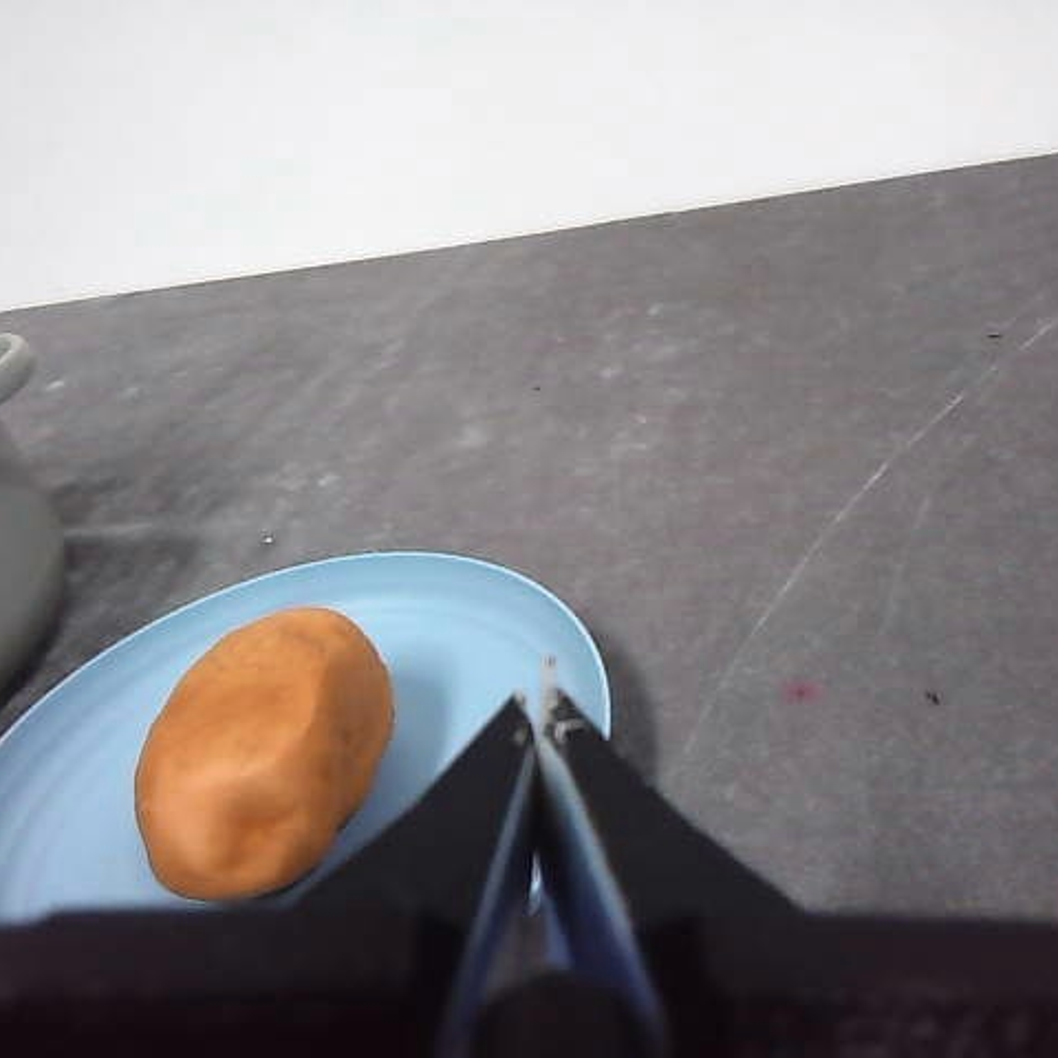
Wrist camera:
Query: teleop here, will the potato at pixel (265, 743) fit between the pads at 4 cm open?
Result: no
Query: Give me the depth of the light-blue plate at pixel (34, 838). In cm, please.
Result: 30.1 cm
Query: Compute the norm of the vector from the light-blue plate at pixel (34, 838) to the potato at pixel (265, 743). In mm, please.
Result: 107 mm
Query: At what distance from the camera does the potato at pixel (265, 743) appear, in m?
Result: 0.248 m
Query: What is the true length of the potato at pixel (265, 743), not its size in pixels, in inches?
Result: 3.3 in
